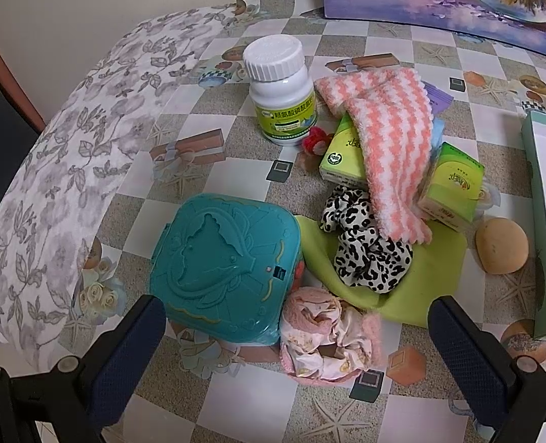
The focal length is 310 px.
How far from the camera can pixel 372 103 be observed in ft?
0.749

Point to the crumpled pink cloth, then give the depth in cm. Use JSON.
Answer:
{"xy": [328, 331], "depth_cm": 17.5}

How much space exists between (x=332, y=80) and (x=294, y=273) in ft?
0.769

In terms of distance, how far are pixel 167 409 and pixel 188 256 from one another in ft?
0.473

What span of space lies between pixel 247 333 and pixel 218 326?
0.60 inches

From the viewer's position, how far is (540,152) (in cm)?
23.5

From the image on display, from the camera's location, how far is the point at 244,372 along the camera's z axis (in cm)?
21.6

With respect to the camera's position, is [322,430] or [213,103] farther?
[213,103]

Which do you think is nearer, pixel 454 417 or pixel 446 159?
pixel 454 417

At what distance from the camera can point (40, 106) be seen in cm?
107.4

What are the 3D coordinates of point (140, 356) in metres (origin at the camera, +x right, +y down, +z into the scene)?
(-0.043, 0.043, 0.086)

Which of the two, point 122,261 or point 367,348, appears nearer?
point 367,348

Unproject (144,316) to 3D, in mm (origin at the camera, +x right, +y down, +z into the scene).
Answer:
(-42, 31, 92)

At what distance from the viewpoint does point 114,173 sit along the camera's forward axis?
0.347 meters

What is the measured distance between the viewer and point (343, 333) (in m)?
0.193

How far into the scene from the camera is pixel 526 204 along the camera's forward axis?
22.0 cm

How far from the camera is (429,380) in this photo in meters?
0.183

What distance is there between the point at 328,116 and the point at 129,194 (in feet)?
0.775
